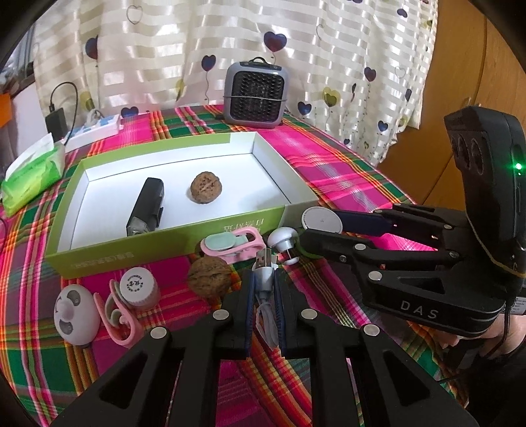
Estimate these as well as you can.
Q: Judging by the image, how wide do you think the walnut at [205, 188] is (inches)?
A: 1.3 inches
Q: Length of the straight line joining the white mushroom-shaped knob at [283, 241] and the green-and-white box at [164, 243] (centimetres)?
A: 9.1 centimetres
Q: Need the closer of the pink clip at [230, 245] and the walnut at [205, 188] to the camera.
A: the pink clip
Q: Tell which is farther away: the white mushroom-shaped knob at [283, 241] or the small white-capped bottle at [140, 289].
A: the white mushroom-shaped knob
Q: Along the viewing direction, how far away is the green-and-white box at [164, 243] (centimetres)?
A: 13.3 centimetres
